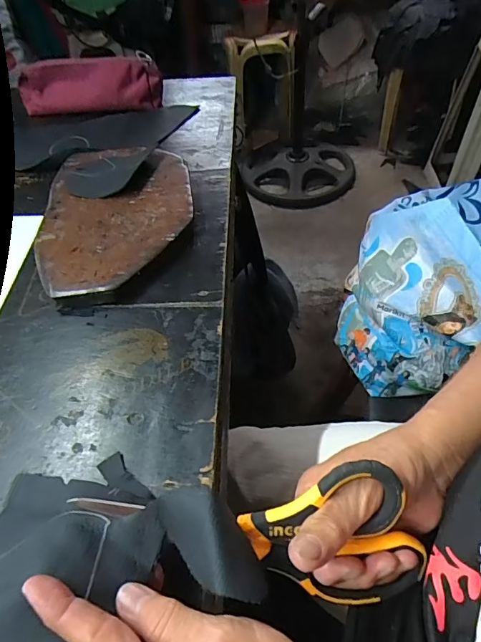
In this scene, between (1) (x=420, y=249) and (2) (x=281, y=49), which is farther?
(2) (x=281, y=49)

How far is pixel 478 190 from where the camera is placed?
2.065 ft

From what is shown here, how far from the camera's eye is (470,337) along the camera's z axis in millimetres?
473

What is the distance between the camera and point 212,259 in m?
0.472

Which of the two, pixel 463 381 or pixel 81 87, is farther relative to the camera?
pixel 81 87

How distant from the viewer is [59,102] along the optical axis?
2.330ft

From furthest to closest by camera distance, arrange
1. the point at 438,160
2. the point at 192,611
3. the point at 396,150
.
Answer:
the point at 396,150
the point at 438,160
the point at 192,611

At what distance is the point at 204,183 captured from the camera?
0.564 meters

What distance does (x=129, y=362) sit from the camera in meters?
0.391

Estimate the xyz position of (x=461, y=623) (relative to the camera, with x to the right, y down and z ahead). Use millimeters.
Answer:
(107, 147, 211)

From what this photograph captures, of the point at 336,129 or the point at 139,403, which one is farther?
the point at 336,129

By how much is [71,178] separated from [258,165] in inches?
54.87

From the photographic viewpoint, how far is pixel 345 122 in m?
2.015

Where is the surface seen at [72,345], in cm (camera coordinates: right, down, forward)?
(-15.8, 2.3, 40.7)

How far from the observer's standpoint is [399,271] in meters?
0.529

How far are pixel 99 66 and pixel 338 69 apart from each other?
148.6 cm

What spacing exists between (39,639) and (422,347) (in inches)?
18.61

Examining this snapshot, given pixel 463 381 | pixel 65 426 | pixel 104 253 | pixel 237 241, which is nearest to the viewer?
pixel 463 381

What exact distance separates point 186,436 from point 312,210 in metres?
1.490

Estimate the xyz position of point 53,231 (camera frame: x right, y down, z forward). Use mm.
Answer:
(-210, -100, 488)

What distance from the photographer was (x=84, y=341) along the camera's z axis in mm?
409

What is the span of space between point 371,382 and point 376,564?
14.41 inches

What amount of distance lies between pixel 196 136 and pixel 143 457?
1.631ft
